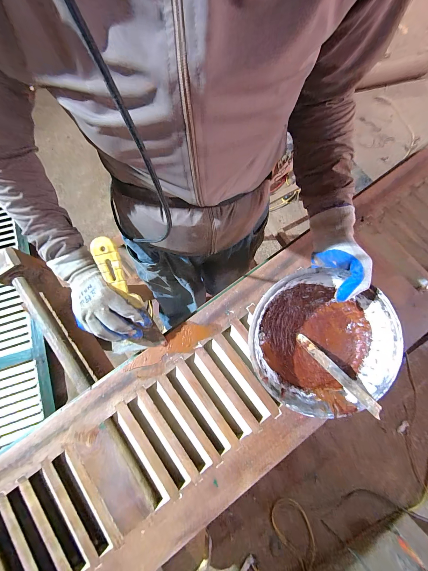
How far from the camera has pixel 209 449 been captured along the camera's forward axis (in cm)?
37.5

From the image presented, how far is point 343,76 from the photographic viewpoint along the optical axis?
0.266 meters

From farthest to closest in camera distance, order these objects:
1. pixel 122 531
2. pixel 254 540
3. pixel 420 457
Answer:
pixel 420 457 > pixel 254 540 > pixel 122 531

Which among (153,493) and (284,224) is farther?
(284,224)

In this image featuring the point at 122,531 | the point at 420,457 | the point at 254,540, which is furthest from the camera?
the point at 420,457

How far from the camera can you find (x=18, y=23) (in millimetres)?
157

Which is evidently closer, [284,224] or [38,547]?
[38,547]

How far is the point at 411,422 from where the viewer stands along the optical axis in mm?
1150

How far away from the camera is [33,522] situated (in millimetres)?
362

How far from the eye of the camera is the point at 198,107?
173 mm

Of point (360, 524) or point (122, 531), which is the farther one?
point (360, 524)

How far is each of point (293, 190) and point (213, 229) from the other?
121.5 cm

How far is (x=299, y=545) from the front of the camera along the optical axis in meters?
1.028

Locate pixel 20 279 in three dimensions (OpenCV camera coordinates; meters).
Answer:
(-0.527, -0.018, 0.627)

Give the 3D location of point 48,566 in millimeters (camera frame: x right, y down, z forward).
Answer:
(-255, 431, 353)

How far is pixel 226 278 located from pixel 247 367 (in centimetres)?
37.7

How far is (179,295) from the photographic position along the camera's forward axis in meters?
0.857

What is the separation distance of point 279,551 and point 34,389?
133.1cm

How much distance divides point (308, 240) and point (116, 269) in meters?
0.348

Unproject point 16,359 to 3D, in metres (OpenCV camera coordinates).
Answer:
(-0.982, 0.366, 1.141)

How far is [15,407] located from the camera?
1.071 metres

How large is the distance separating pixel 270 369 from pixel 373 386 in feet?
0.486

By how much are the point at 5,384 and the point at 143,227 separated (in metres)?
1.269
